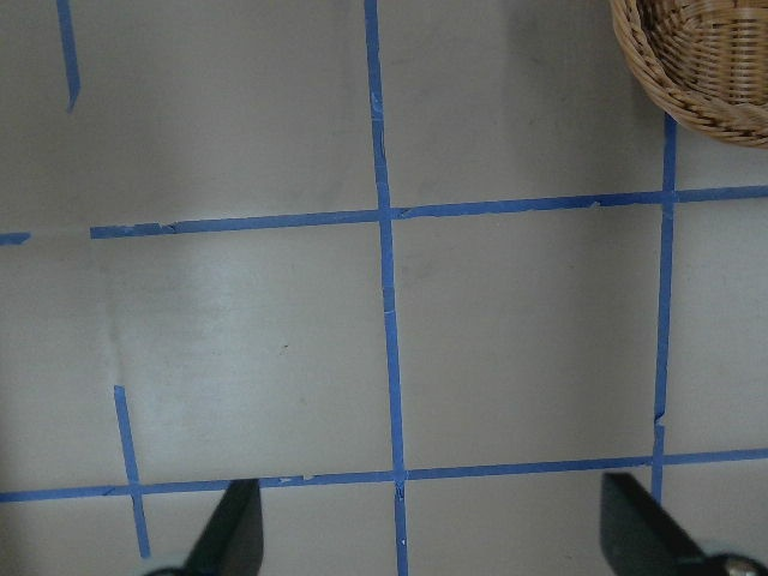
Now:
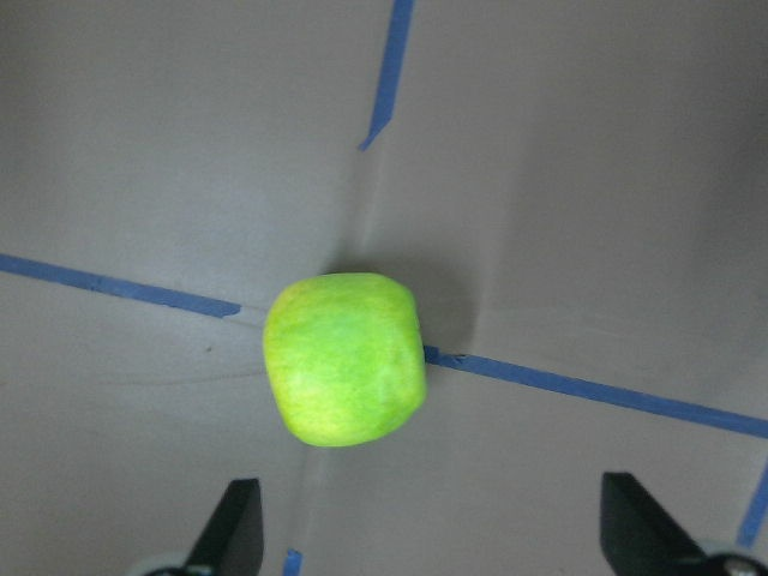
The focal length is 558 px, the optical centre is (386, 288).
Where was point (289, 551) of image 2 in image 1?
[115, 387]
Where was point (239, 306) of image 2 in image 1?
[29, 233]
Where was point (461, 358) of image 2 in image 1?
[173, 225]
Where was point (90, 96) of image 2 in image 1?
out of view
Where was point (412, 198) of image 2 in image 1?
[108, 134]
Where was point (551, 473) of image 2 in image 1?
[254, 283]
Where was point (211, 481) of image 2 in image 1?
[51, 354]
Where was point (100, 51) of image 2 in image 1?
out of view
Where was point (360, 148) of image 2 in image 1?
[67, 112]
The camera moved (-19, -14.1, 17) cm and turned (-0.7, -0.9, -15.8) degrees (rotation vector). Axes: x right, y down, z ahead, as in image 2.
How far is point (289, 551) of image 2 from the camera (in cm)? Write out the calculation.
Match in image 1: (115, 387)
Lens distortion: small
Without the rotation = (115, 387) rotated by (0.7, 0.9, 15.8) degrees = (110, 304)
Shift in y = 304 - 551 = -247 px
Pixels from centre = 304 - 288 = 16 px
Depth = (focal length · move down - pixels from centre · move ahead) / shift = (558 · (-14.1) - 16 · 17) / (-247) = (-7867.8 - 272) / (-247) = -8139.8 / (-247) = 33.0 cm
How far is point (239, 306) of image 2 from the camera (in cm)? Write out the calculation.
Match in image 1: (29, 233)
Lens distortion: small
Without the rotation = (29, 233) rotated by (0.7, 0.9, 15.8) degrees = (69, 133)
Shift in y = 133 - 306 = -173 px
Pixels from centre = 133 - 288 = -155 px
Depth = (focal length · move down - pixels from centre · move ahead) / shift = (558 · (-14.1) - (-155) · 17) / (-173) = (-7867.8 - (-2635)) / (-173) = -5232.8 / (-173) = 30.2 cm
